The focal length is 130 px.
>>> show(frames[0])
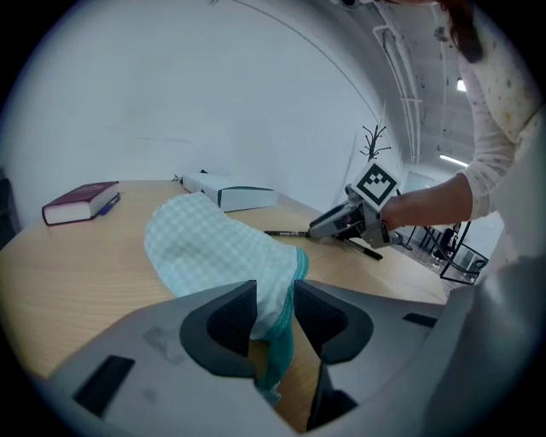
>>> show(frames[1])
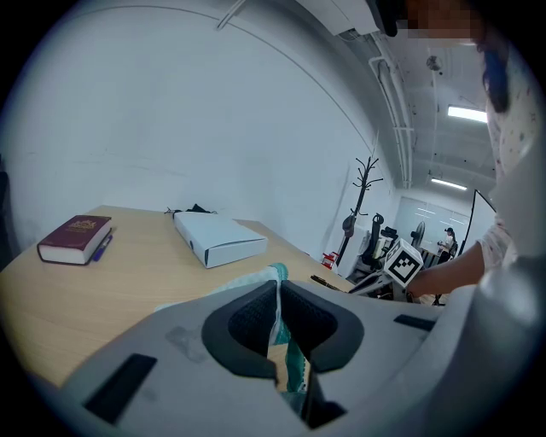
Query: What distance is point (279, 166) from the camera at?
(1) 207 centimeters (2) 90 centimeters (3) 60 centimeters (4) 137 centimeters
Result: 2
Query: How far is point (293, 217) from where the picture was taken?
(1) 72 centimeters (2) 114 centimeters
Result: 2
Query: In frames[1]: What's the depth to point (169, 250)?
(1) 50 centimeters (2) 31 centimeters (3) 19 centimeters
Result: 2
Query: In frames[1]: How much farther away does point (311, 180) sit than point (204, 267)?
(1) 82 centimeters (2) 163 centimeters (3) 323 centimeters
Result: 1
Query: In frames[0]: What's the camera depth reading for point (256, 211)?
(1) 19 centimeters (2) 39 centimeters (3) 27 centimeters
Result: 2
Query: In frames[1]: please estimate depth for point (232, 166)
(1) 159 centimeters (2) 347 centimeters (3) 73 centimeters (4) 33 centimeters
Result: 3
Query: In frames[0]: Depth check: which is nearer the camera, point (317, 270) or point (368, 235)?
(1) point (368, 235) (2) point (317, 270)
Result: 2
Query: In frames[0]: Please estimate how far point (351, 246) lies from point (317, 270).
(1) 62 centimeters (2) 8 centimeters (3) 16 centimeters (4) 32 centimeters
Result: 3
